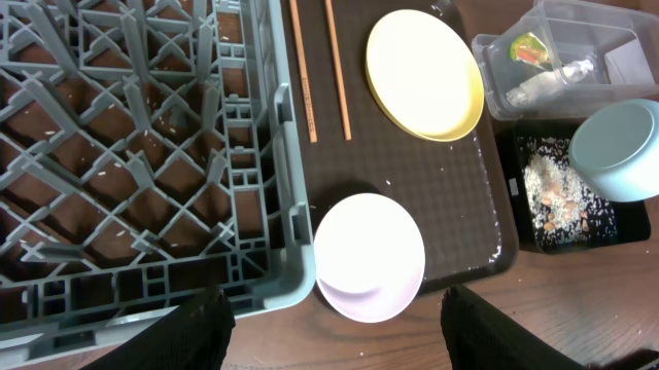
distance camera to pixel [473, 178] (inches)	17.6
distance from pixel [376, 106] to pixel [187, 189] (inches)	9.3
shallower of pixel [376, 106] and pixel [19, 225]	pixel [19, 225]
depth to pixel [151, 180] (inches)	11.0
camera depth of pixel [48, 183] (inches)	10.1
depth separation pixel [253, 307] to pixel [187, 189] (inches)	3.2
